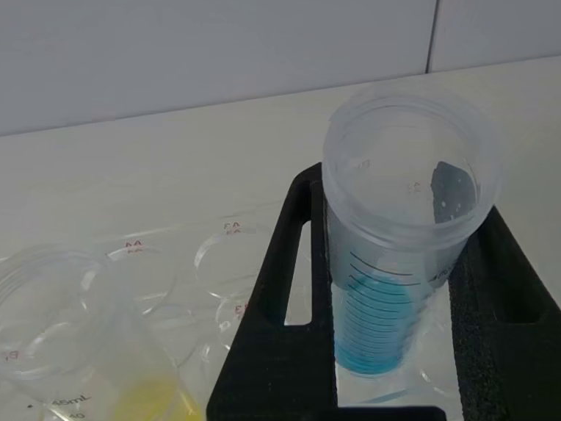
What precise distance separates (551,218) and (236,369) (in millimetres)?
252

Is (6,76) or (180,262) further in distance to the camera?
(6,76)

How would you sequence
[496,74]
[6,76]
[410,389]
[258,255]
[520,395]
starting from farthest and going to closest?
[496,74]
[6,76]
[258,255]
[410,389]
[520,395]

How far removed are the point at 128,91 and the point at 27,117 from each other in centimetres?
7.0

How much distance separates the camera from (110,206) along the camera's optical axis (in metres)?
0.299

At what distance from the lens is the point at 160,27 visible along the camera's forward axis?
1.036 feet

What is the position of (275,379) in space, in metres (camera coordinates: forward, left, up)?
(0.072, 0.000, -0.025)

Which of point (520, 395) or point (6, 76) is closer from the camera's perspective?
point (520, 395)

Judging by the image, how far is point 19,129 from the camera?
0.356m

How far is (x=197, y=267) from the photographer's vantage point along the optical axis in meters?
0.263

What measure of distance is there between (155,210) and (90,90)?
0.110 metres

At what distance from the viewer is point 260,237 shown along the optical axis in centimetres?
27.3

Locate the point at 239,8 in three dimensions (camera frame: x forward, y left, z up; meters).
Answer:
(0.313, 0.026, 0.133)

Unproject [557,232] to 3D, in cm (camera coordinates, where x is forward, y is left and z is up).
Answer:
(25.5, -16.0, -1.3)

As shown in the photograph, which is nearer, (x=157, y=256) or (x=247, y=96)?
(x=157, y=256)

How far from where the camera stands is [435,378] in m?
0.208

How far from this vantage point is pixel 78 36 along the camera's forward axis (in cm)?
31.3

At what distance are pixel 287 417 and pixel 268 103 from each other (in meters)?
0.308

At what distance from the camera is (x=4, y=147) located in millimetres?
344

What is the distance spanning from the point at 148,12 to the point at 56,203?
13.1 cm

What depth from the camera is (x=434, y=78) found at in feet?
1.189

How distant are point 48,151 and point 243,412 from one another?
0.315 metres

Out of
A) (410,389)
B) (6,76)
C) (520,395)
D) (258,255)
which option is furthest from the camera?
(6,76)
